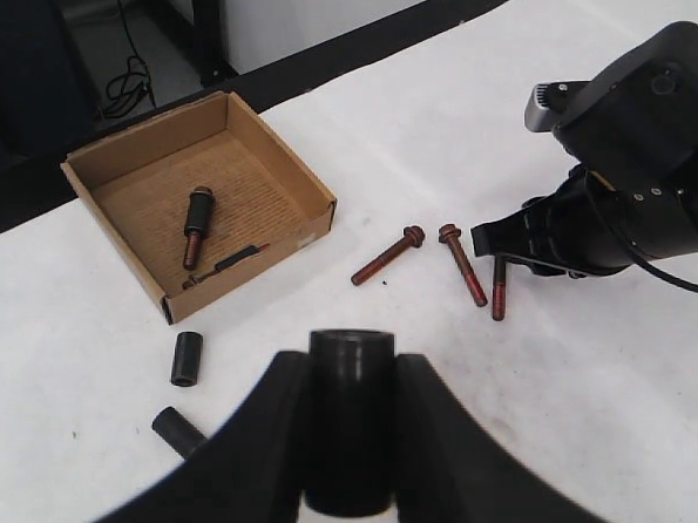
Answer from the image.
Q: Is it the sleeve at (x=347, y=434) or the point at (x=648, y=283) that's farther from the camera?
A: The point at (x=648, y=283), I'd say.
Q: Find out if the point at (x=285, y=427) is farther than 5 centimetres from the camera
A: Yes.
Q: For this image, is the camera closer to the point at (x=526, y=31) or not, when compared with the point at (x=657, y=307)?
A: No.
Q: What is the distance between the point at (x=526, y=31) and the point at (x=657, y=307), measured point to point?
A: roughly 36.7 centimetres
